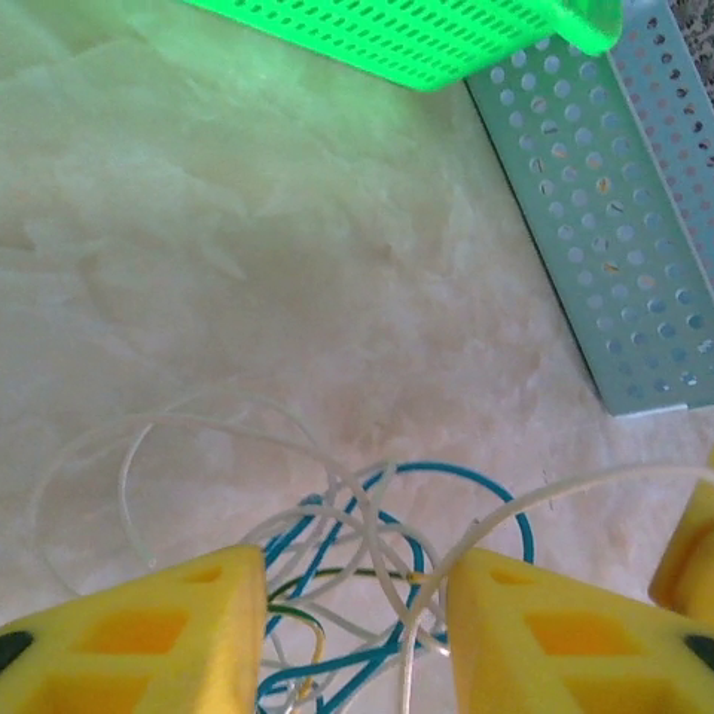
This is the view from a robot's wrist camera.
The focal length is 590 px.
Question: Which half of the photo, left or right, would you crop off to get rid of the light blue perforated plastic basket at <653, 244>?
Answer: Right.

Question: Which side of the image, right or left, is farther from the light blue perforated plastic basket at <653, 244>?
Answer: Left.

